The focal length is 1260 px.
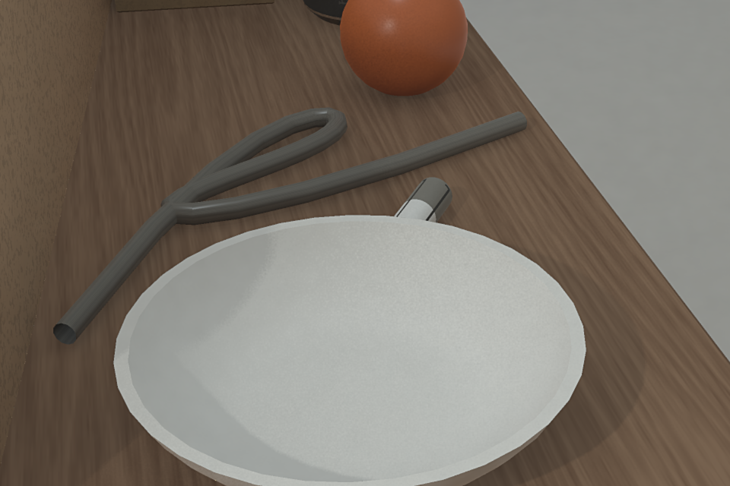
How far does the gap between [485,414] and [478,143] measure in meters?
0.14

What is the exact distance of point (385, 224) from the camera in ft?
1.02

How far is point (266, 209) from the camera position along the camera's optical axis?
0.36 metres

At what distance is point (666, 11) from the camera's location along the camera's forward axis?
239.0cm

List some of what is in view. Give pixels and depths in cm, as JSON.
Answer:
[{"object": "bowl", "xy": [350, 355], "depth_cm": 29.6}]

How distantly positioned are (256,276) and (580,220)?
10.1 cm

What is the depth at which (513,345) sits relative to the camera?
0.940 ft

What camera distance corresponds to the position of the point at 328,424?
27.5cm

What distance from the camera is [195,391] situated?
28.0cm

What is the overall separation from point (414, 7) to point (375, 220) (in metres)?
0.11

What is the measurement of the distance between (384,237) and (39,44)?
117mm

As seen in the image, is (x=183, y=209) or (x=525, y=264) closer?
(x=525, y=264)

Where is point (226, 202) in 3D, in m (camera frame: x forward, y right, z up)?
(0.356, -0.039, 0.012)

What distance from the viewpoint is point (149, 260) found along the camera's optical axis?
0.34 metres

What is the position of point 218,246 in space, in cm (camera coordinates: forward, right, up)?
(30.3, -3.5, -0.1)

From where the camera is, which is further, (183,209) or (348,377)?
(183,209)

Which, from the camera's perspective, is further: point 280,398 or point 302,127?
point 302,127

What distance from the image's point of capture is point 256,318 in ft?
0.99
